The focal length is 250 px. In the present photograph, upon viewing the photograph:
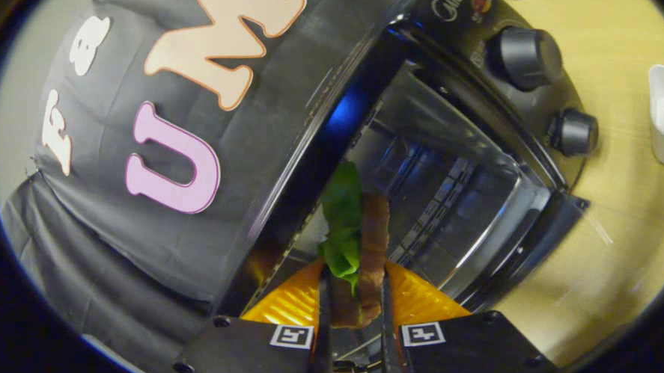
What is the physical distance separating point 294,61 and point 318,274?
552 millimetres

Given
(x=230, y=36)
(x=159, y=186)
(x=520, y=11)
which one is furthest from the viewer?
(x=159, y=186)

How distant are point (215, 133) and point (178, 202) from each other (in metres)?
0.268

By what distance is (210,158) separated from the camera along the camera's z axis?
0.579m

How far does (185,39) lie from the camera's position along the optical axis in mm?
423

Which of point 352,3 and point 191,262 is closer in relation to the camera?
point 352,3

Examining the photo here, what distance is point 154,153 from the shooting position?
54.8cm

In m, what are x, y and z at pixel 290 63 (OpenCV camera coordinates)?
(-0.107, -0.327, 0.506)

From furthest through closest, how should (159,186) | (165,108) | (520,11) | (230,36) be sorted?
(159,186) → (165,108) → (230,36) → (520,11)

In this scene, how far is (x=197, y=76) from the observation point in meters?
0.476

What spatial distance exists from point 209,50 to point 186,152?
304mm

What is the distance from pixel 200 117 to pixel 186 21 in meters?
0.314

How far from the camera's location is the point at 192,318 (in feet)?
2.071

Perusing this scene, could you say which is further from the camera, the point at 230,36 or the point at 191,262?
the point at 191,262

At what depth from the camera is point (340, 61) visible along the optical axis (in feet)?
1.699

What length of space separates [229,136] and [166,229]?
41.9 cm

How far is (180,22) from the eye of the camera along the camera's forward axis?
0.398m

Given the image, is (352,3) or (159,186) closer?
(352,3)

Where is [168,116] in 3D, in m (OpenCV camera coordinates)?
(-0.430, -0.192, 0.508)

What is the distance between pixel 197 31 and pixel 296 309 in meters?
0.676

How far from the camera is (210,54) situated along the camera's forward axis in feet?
1.499

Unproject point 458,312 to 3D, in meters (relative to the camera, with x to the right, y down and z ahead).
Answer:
(0.050, 0.062, 0.079)

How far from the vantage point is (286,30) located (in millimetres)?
465
